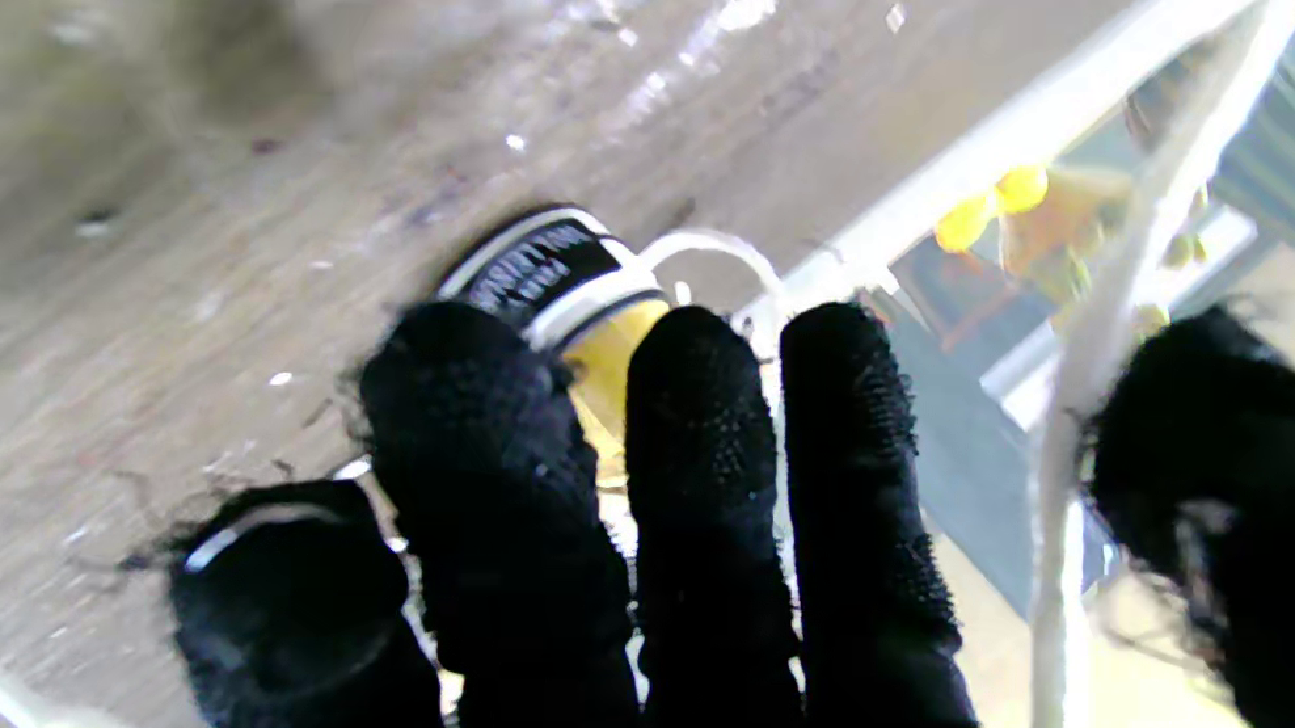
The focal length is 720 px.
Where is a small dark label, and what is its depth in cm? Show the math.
Location: (560, 256)
Edges: (515, 244), (551, 302)
Apparent span = √((551 - 515)² + (302 - 244)²) = 68 px
Actual span ≈ 1.7 cm
Depth = focal length · actual span / apparent span = 720 · 1.7 / 68 = 18.0 cm
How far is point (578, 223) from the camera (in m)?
0.185
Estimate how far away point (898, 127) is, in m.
0.352
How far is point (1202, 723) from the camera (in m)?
0.484
